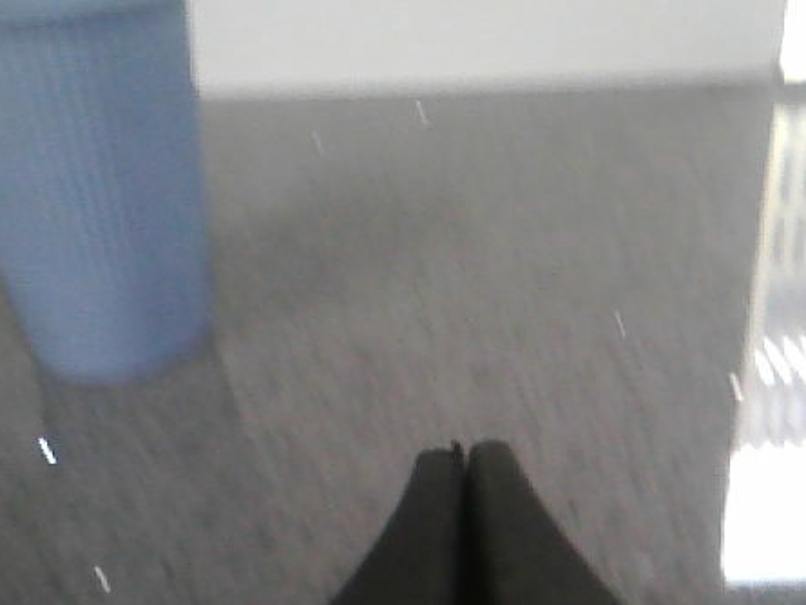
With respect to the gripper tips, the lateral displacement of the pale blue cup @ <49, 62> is 10.8 cm left.
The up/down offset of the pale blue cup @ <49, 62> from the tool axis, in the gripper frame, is 4.0 cm up.
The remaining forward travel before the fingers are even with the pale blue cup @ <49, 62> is 13.3 cm.
